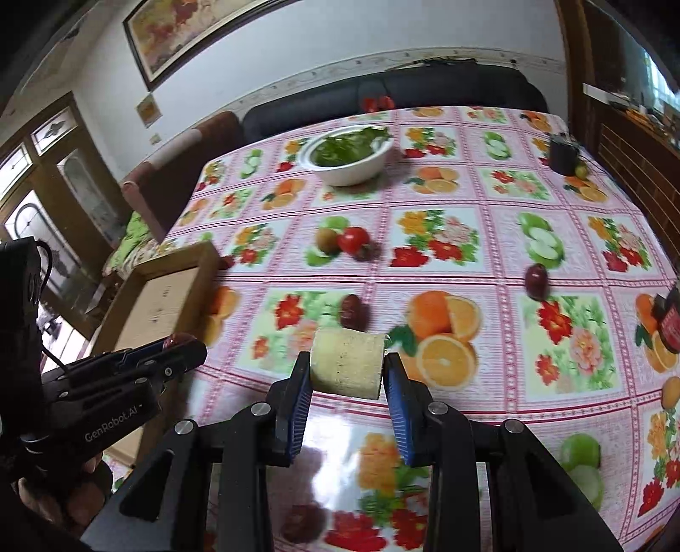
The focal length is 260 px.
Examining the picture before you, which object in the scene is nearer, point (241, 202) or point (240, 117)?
point (241, 202)

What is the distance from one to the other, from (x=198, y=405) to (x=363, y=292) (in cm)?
19.5

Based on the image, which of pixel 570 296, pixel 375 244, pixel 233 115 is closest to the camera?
pixel 570 296

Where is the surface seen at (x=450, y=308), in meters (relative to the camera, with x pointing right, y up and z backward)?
(0.086, -0.013, -0.206)

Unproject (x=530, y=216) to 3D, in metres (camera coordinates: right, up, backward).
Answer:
(0.215, 0.088, -0.242)

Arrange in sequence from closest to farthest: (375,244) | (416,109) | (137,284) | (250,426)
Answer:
1. (250,426)
2. (375,244)
3. (137,284)
4. (416,109)

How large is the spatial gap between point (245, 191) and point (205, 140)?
1.300 m

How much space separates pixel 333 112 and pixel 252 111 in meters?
0.611

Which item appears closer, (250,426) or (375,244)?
(250,426)

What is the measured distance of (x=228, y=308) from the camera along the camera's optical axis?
0.277m

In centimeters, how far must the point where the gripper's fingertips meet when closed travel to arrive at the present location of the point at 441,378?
8.3

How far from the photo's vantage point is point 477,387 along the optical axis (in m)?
0.159

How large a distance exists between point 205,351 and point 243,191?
0.396 metres

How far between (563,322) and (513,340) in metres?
0.054

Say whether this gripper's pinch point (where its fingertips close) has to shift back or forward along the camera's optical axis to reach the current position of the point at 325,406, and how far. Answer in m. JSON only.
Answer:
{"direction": "forward", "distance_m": 0.052}

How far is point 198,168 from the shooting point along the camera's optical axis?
1.276 meters

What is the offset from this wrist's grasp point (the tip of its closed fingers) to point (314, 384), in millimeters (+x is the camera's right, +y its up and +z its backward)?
(-15, -4, 21)

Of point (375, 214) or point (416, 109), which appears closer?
point (375, 214)

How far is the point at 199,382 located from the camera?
22.1cm

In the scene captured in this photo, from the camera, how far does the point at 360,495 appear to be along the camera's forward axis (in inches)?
5.18

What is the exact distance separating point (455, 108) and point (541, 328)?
0.474 meters

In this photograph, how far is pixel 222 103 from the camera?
1434 mm

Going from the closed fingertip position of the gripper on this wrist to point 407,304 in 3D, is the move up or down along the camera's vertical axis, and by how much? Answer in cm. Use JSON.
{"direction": "up", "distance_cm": 2.6}

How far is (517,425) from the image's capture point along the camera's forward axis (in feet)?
0.209

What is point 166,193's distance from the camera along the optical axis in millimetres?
1110

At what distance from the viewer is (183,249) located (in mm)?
328

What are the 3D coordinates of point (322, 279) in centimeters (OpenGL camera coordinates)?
(-2.5, 1.3, -26.6)
